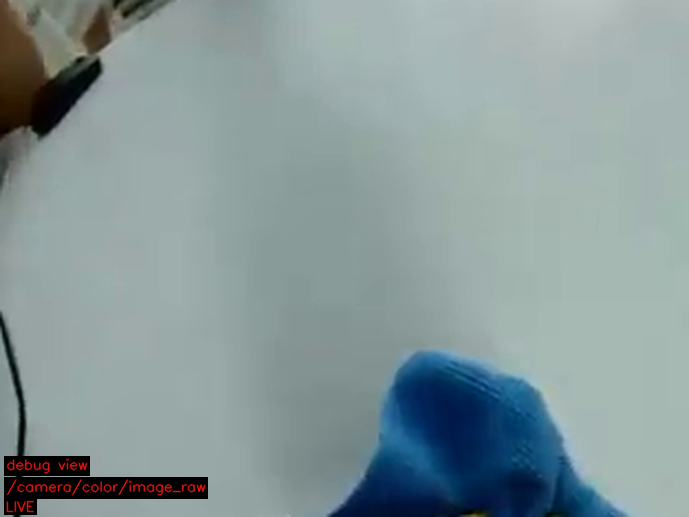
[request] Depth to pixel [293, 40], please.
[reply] Around 0.299 m
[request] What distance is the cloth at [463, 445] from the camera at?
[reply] Around 0.108 m
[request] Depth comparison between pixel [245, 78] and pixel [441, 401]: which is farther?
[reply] Pixel [245, 78]
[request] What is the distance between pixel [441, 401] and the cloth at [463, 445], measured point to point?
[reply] Around 0.013 m
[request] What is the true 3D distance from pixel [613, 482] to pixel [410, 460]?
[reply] Around 0.065 m
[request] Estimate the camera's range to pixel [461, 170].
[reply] Around 0.190 m
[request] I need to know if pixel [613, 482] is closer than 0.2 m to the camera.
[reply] Yes
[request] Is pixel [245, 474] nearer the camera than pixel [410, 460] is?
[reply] No
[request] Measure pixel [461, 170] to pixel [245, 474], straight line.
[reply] Around 0.148 m
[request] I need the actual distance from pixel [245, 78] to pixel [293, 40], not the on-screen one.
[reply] Around 0.042 m
